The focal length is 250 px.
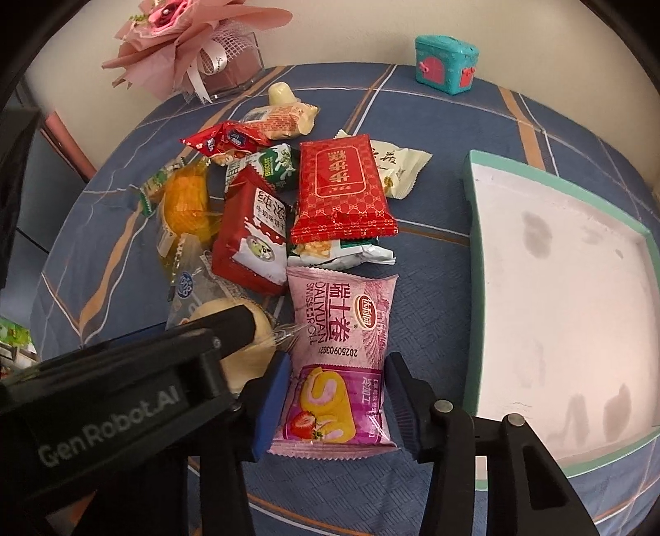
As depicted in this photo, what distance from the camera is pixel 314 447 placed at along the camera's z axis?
104 mm

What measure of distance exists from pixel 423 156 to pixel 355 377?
18.4cm

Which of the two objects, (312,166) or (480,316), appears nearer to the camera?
(480,316)

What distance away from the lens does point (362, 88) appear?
269 mm

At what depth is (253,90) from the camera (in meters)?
0.321

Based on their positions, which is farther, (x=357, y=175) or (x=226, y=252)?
(x=357, y=175)

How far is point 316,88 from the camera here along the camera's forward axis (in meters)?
0.284

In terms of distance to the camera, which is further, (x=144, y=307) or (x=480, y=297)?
(x=144, y=307)

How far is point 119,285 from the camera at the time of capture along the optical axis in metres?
0.194

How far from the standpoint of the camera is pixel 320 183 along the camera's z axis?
0.155 meters

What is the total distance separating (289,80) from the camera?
31.8 cm

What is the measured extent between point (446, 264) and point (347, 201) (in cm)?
7.8

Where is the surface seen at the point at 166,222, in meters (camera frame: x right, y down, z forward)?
(-0.124, -0.050, 0.152)

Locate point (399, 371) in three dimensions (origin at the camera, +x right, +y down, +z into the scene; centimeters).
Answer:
(2.6, 3.2, 9.5)

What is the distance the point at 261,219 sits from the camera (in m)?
0.140

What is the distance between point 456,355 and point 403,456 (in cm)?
6.7

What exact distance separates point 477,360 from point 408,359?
41 mm
